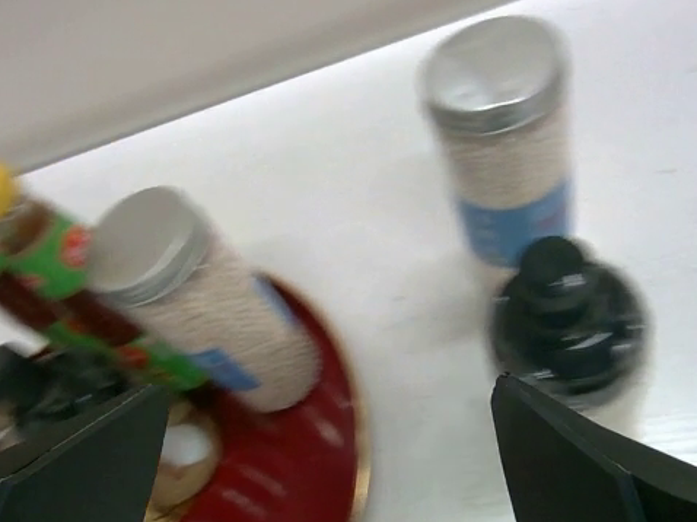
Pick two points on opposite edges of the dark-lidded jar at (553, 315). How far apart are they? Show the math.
Real size ≈ 5.6 cm
Edge pixels: (503, 288), (643, 363)
Size in pixels = √((643 − 503)² + (363 − 288)²) = 159 px
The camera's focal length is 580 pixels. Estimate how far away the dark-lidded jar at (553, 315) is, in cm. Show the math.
Distance from the camera = focal length × real size / size in pixels = 580 × 5.6 / 159 = 20.4 cm
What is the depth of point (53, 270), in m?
0.274
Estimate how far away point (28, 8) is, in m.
0.499
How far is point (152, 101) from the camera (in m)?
0.601
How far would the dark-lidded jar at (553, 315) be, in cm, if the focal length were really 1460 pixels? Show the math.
Distance from the camera = focal length × real size / size in pixels = 1460 × 5.6 / 159 = 51.4 cm
